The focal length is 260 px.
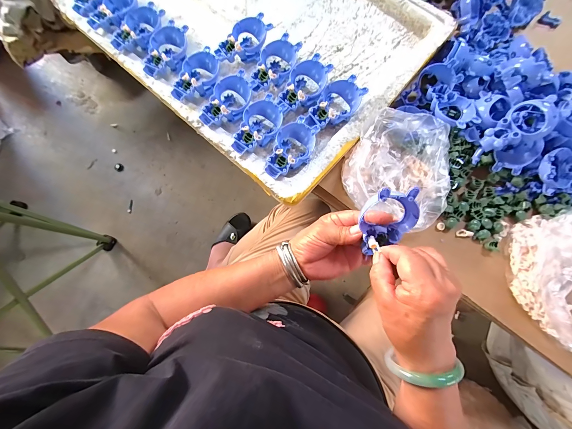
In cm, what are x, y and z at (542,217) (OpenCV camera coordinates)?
(41.8, 0.5, 42.4)

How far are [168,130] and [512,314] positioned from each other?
3.474 feet

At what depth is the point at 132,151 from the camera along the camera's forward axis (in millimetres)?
933

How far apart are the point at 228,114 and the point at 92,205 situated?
0.720 m

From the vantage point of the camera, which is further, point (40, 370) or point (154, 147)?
point (154, 147)

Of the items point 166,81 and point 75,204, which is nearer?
point 166,81

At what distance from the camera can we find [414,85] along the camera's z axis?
1.513ft

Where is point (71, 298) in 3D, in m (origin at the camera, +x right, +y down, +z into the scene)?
(-0.678, 0.266, 0.824)

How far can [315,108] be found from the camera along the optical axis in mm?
416

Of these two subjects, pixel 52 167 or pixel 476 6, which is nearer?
pixel 476 6

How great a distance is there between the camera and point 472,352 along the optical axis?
0.796m

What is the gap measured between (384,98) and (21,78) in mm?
1285

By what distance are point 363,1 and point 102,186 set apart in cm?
93.7

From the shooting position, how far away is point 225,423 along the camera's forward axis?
0.158 m

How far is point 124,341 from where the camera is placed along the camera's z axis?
0.733ft

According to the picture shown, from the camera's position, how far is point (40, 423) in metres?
0.142

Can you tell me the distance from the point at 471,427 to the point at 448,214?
59.2 centimetres

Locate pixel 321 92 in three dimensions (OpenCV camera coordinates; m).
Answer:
(0.058, -0.198, 0.420)

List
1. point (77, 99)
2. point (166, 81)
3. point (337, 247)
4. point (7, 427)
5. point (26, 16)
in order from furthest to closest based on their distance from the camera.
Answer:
point (77, 99) > point (26, 16) > point (166, 81) > point (337, 247) > point (7, 427)

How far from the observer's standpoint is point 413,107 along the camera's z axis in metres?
0.457

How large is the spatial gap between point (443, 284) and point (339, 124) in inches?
11.89

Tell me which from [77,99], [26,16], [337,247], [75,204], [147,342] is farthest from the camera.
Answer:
[77,99]

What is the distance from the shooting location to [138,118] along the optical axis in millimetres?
959
